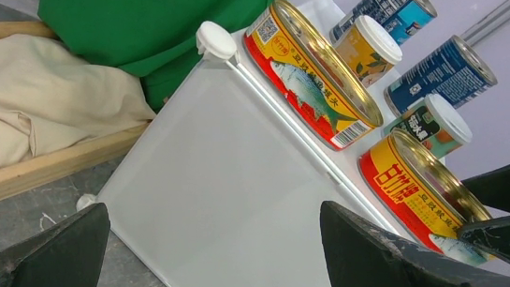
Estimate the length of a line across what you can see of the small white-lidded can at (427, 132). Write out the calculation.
Actual span: about 6.3 cm
Edge pixels: (409, 109), (445, 154)
Span in the image = sqrt((445 - 409)^2 + (154 - 109)^2) = 58 px
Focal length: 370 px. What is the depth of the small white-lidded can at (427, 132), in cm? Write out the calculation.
Distance = focal length * actual span / span in the image = 370 * 6.3 / 58 = 40.2 cm
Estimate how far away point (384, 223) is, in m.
0.31
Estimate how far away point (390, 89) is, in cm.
53.4
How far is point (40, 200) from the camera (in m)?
0.47
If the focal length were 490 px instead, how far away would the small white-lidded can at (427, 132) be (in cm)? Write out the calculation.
Distance = focal length * actual span / span in the image = 490 * 6.3 / 58 = 53.2 cm
